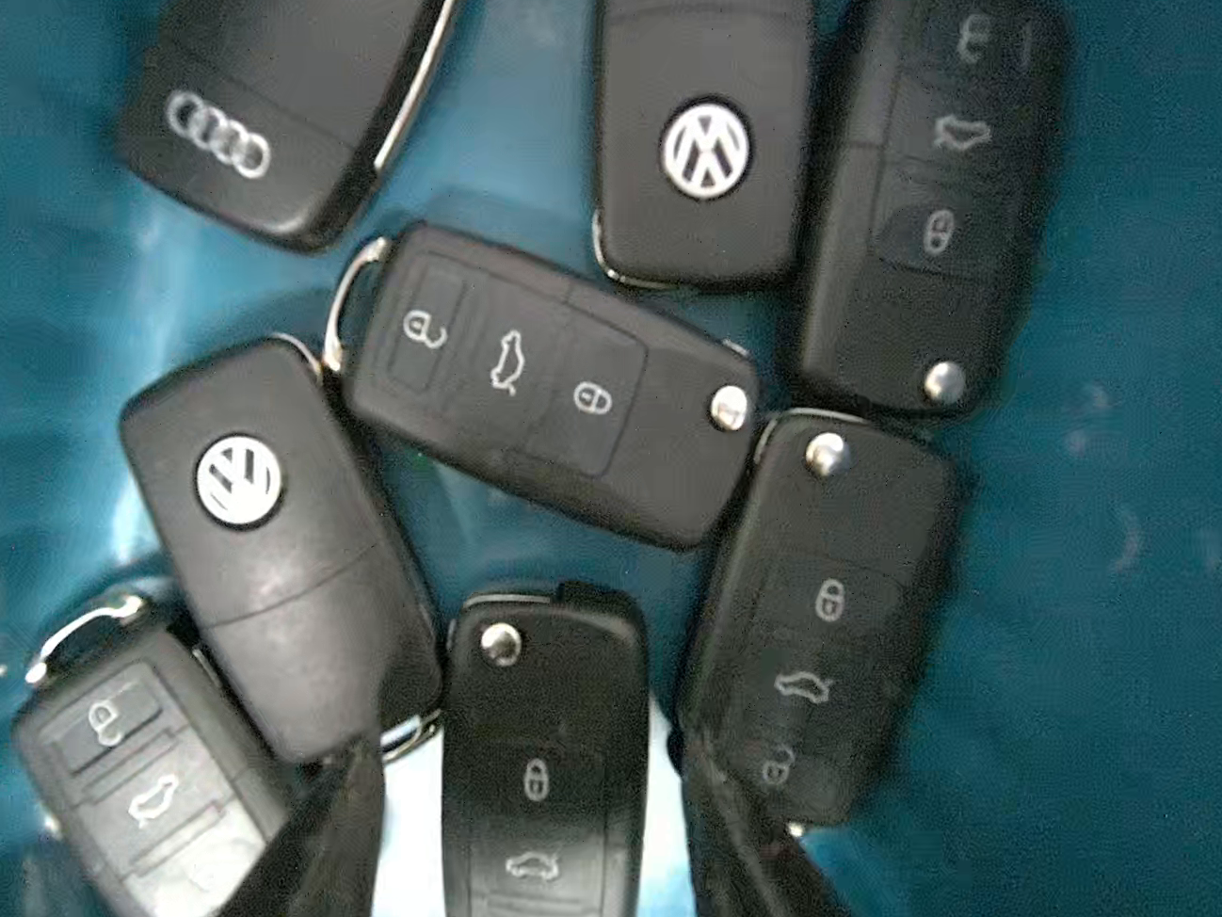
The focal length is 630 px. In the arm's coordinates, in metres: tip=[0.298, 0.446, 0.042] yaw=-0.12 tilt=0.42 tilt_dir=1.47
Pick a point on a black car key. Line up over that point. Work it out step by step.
Black car key: at (545, 747)
Spot straight below the gripper: (560, 764)
Gap right in the picture ≈ -0.002 m
Gap up in the picture ≈ 0.003 m
Picture right, in the arm's axes = (cos(yaw), sin(yaw)) = (cos(-0.12), sin(-0.12)) = (0.993, -0.120)
Picture up, in the arm's axes = (-sin(yaw), cos(yaw)) = (0.120, 0.993)
Move = gap right × picture right + gap up × picture up = -0.002 × (0.993, -0.120) + 0.003 × (0.120, 0.993) = (-0.002, 0.003) m
Goal = tip + move = (0.298, 0.446) + (-0.002, 0.003) = (0.296, 0.449) m
Length of the move = √((-0.002)² + 0.003²) = 0.004 m
Lined up before moving (within 0.02 m)? 0.004 < 0.02, so yes
